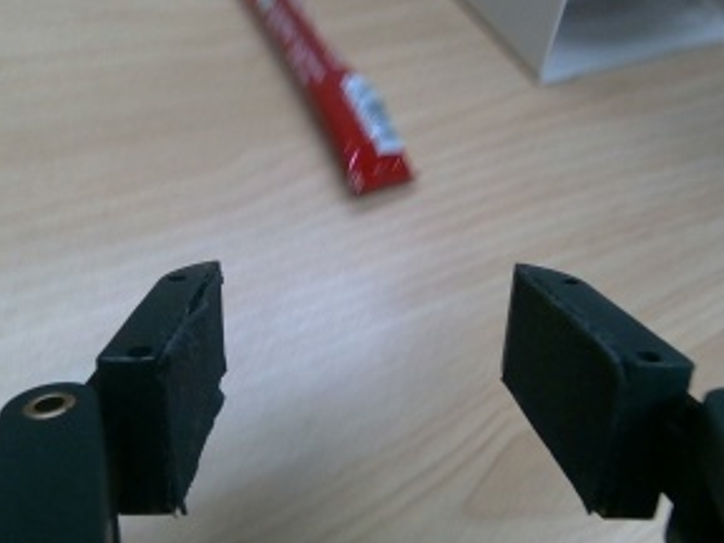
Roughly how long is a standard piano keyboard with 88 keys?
About 1.2 metres
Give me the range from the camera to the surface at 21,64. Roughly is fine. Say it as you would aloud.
one hundred ninety-two millimetres
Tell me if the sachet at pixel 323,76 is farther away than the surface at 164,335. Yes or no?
yes
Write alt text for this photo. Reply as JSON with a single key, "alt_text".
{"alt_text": "Two dark gripper jaws held open above a light wooden surface, with a narrow red packet and part of a white object beyond them."}
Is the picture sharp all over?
No, it's rather soft and grainy, and the far part of the scene is blurry.
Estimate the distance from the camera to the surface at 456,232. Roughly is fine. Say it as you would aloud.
one hundred eighty-four millimetres
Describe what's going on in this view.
A gripper with two dark jaws is open over a pale wood-grain surface, and there's nothing between the jaws. Farther away lies a slim, shiny red packet with a pale printed patch near one end. Part of a white, open, box-like object shows at the top right.
